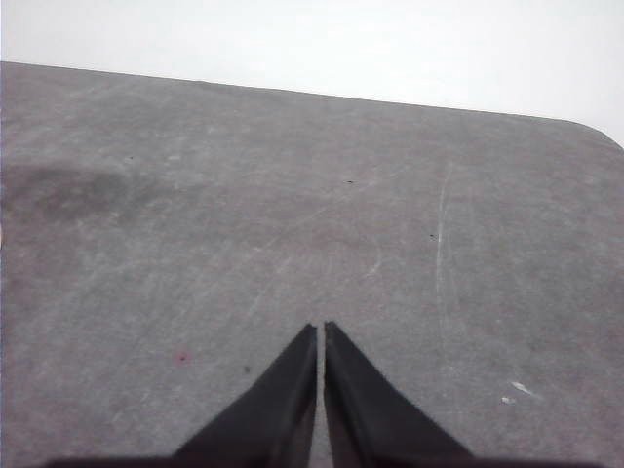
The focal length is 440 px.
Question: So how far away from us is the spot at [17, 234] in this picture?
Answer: ~32.9cm.

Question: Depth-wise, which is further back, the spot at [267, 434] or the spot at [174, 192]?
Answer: The spot at [174, 192].

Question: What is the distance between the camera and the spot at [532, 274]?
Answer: ~34.5cm.

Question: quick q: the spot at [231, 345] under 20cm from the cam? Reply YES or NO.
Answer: NO.

